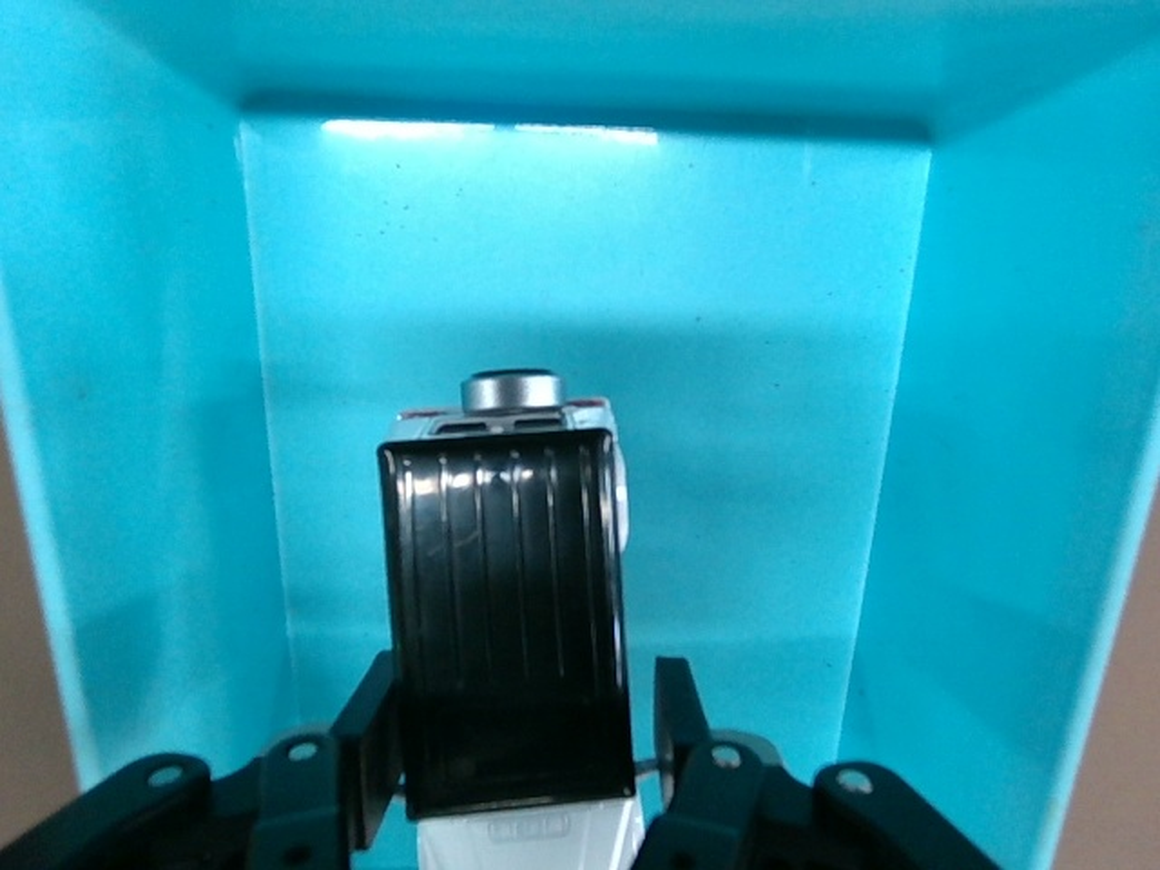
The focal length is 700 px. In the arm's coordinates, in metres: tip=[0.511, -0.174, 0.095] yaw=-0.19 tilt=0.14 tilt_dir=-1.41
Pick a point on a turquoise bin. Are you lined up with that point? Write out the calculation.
Turquoise bin: at (840, 240)
Spot straight below the gripper: (538, 693)
Offset right in the image ≈ 0.102 m
Offset up in the image ≈ 0.104 m
Image right, in the arm's axes = (cos(yaw), sin(yaw)) = (cos(-0.19), sin(-0.19)) = (0.982, -0.189)
Image up, in the arm's axes = (-sin(yaw), cos(yaw)) = (0.189, 0.982)
Move = offset right × image right + offset up × image up = 0.102 × (0.982, -0.189) + 0.104 × (0.189, 0.982) = (0.120, 0.083) m
New position = tip + move = (0.511, -0.174) + (0.120, 0.083) = (0.631, -0.091) m
Length of the move = √(0.120² + 0.083²) = 0.146 m
Lined up (within 0.02 m)? 0.146 ≥ 0.02, so no
